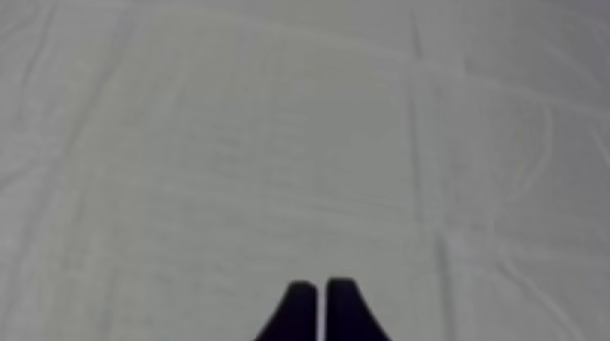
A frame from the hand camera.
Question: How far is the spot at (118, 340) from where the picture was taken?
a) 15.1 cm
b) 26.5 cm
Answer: b)

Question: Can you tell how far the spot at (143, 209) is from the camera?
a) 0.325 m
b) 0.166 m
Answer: a)

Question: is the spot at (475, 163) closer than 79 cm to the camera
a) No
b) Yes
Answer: b)

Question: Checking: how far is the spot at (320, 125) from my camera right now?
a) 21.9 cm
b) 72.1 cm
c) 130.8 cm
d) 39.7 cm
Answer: d)

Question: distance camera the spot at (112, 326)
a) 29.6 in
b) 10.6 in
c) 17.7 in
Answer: b)

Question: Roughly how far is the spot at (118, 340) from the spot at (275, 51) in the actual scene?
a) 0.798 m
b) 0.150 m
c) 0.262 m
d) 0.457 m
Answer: c)

